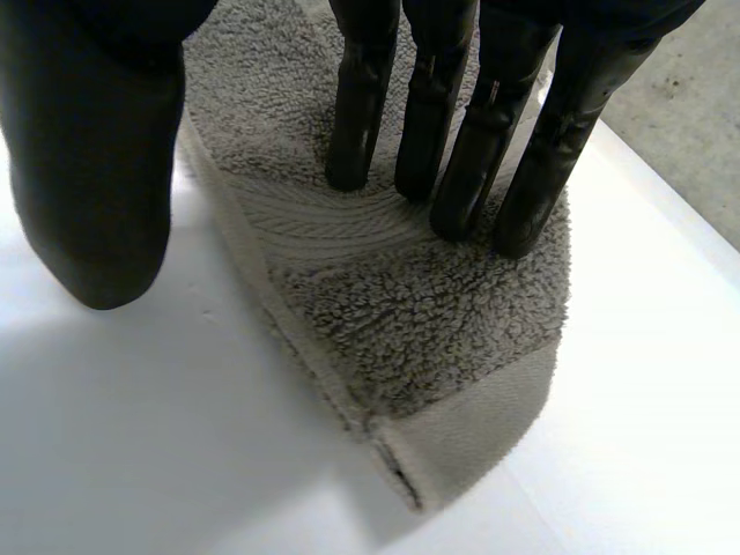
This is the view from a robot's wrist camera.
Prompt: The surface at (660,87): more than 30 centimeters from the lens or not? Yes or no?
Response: Yes.

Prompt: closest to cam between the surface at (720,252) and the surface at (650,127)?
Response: The surface at (720,252).

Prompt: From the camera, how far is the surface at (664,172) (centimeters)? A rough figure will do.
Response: 54 centimeters.

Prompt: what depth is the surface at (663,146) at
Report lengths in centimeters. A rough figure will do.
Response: 54 centimeters.

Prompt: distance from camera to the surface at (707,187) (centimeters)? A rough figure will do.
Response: 52 centimeters.

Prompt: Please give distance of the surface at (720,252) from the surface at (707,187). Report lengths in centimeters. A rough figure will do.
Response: 10 centimeters.

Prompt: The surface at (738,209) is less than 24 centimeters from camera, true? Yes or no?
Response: No.

